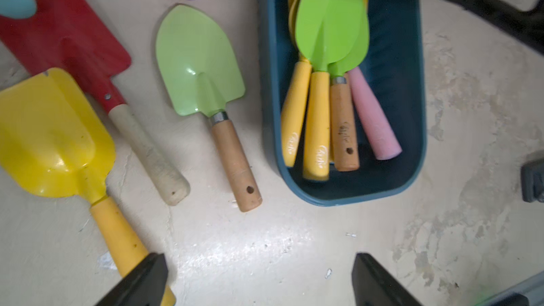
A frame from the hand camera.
> Swiping the shovel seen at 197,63 toward the gripper: right or left, from the camera's view?
right
> Seen from the wrist camera, should the robot steer its gripper right or left to approach the yellow handle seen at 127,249?
left
> If the dark teal storage box seen at 392,65 were pushed sideways toward the image's nearest edge, would it go right or left?
right
